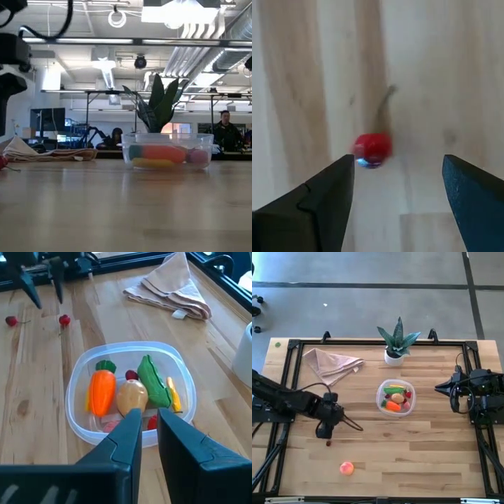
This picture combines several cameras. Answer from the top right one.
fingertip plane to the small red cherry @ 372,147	38 mm
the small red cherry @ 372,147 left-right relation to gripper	left
